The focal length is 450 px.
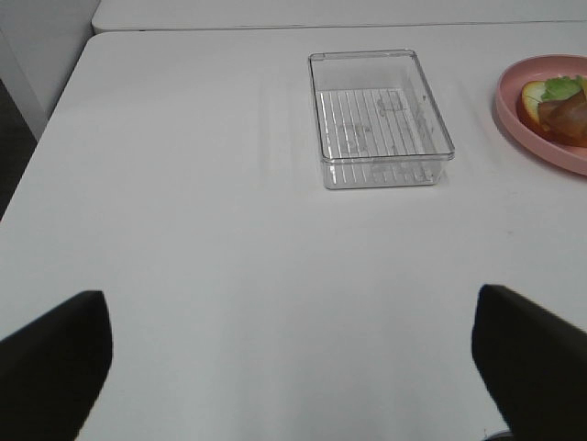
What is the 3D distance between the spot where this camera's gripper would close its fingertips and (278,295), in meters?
0.282

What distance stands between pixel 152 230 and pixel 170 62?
29.5 centimetres

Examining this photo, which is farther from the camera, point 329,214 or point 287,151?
point 287,151

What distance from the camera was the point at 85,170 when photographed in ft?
1.645

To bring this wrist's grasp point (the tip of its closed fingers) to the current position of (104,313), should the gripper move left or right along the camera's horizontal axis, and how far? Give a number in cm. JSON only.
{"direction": "left", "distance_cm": 4.8}

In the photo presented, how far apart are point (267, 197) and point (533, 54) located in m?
0.454

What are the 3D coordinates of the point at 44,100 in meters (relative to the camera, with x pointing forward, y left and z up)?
(0.566, 0.306, 0.123)

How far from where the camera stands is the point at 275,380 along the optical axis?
13.73 inches

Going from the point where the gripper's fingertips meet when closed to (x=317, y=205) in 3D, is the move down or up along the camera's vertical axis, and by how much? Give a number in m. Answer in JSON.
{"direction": "up", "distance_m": 0.027}

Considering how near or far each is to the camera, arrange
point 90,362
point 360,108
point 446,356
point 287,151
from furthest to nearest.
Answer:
point 360,108
point 287,151
point 446,356
point 90,362

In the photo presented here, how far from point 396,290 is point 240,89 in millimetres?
340

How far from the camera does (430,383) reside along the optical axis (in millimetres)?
348

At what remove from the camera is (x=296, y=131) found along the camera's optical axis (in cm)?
54.4

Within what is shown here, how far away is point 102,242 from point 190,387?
0.172 meters

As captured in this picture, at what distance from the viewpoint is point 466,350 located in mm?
366

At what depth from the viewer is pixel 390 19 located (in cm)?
71.2

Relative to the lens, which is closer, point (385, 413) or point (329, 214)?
point (385, 413)

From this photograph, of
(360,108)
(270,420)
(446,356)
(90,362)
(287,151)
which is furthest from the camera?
(360,108)

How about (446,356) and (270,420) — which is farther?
(446,356)

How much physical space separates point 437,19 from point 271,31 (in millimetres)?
260

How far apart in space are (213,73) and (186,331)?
1.223 ft

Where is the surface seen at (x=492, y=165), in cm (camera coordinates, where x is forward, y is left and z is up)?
(50.5, -22.3, 3.8)

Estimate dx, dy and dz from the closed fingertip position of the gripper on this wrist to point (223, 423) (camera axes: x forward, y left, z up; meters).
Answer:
(0.209, 0.049, -0.129)

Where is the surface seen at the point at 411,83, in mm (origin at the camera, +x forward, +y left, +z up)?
(559, -148, 144)

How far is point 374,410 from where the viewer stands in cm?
33.5

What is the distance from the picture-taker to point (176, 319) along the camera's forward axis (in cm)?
38.4

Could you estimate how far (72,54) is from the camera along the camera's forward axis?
0.647 m
